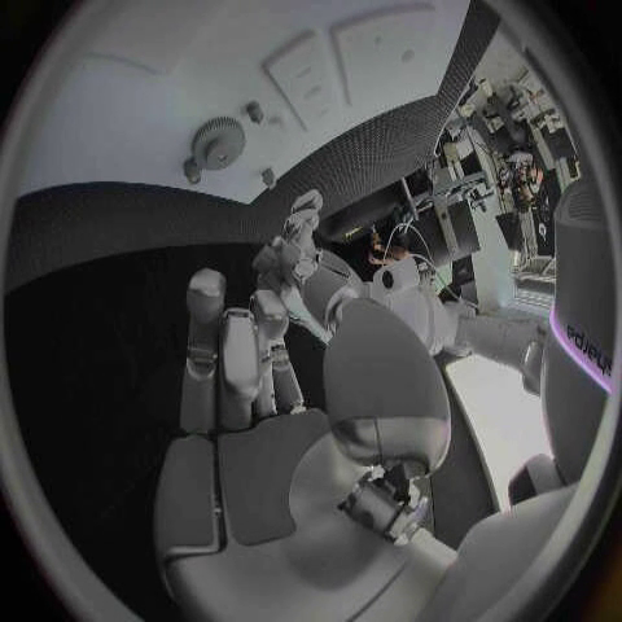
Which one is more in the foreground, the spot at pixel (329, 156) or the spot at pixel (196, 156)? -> Weighing the spot at pixel (329, 156) against the spot at pixel (196, 156) for camera distance, the nearer is the spot at pixel (196, 156).
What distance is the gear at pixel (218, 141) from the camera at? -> In this image, the depth of the gear at pixel (218, 141) is roughly 0.138 m.
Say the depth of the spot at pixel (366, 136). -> The distance from the camera to the spot at pixel (366, 136) is 0.257 m.
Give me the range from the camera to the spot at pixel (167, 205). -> Relative to the camera, the spot at pixel (167, 205) sits at a depth of 0.193 m.
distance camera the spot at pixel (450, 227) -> The spot at pixel (450, 227) appears at a camera distance of 0.923 m.
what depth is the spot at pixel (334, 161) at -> In camera coordinates, the spot at pixel (334, 161) has a depth of 0.315 m.
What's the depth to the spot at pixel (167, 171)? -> From where the picture was taken, the spot at pixel (167, 171) is about 0.142 m away.
